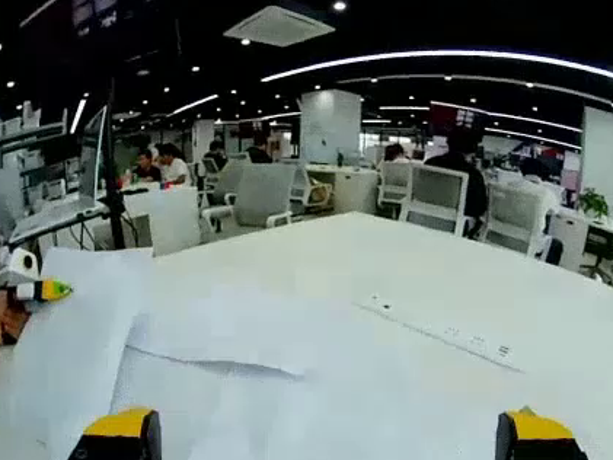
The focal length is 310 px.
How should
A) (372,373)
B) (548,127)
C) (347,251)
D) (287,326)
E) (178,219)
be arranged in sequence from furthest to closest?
(548,127)
(178,219)
(347,251)
(287,326)
(372,373)

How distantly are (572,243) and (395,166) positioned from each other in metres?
2.163

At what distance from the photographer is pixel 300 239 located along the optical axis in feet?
2.681

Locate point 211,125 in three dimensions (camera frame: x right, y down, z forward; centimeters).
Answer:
(-175.0, -197.1, 529.5)

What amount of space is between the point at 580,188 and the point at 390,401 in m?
5.509

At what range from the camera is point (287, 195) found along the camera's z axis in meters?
2.186

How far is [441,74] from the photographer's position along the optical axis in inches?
180.42

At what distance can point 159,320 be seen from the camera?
15.98 inches

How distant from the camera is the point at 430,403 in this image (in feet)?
0.838

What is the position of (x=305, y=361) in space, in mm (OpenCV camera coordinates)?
(-3, 151, 331)

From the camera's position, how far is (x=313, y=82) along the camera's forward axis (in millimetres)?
5500

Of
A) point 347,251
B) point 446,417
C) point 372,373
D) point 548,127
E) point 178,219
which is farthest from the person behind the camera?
point 548,127

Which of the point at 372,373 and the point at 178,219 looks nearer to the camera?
the point at 372,373

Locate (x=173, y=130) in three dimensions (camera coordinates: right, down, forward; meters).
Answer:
(-2.538, -1.991, 5.322)

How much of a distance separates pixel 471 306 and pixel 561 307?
0.229m

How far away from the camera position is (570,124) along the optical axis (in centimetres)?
415.5

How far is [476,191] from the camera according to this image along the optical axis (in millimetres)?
1946

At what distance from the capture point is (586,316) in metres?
0.401

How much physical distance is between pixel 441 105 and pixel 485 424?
2.905 meters

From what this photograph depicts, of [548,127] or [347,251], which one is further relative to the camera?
[548,127]

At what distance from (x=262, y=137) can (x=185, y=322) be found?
4877 millimetres

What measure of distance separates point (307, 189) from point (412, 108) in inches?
135.05

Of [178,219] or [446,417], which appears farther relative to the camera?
[178,219]
